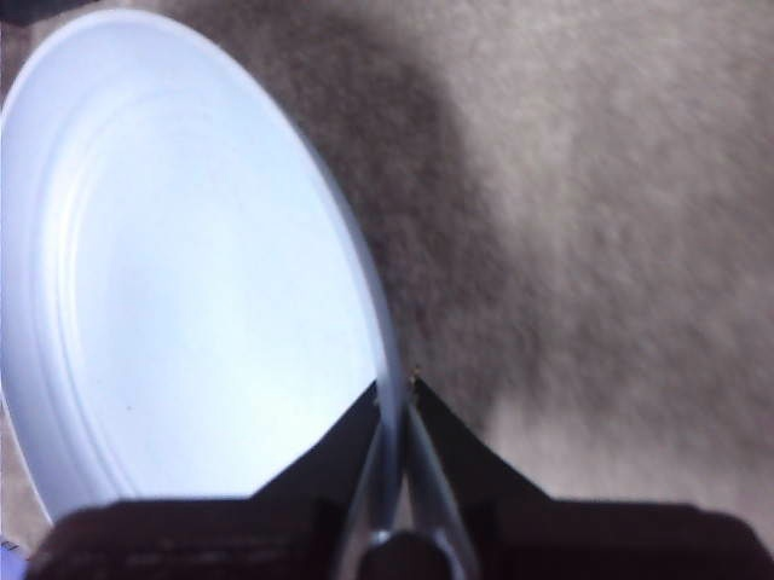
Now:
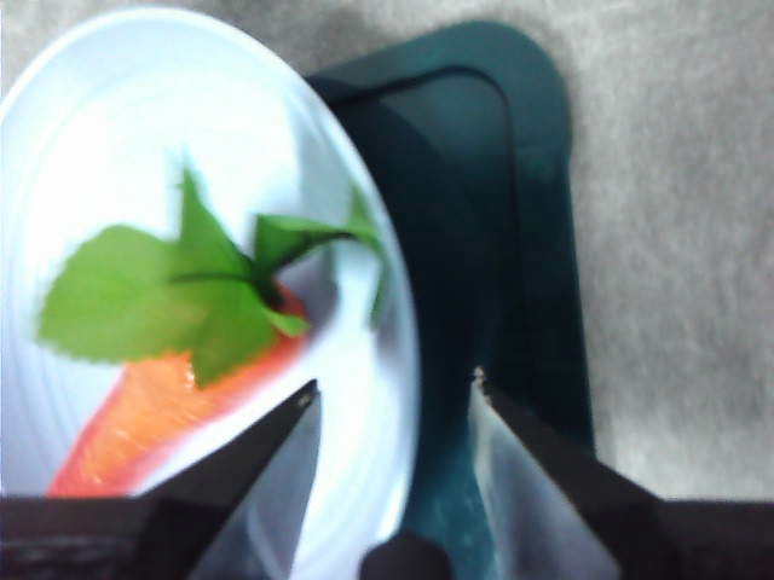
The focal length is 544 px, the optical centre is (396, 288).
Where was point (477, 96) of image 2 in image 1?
out of view
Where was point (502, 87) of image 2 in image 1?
out of view
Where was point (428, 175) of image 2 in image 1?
out of view
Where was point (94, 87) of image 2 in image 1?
out of view
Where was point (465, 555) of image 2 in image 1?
out of view
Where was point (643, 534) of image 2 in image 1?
on the gripper
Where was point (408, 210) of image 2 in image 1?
out of view
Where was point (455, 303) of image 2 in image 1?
out of view
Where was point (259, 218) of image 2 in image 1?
out of view
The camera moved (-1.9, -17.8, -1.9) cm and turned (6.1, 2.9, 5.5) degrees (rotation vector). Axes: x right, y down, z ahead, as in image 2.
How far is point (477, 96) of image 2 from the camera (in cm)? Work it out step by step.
Same point in image 1: out of view, so can't triangulate
Depth ≈ 13.8 cm
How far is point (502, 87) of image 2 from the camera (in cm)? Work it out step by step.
Same point in image 1: out of view, so can't triangulate
Depth ≈ 13.3 cm
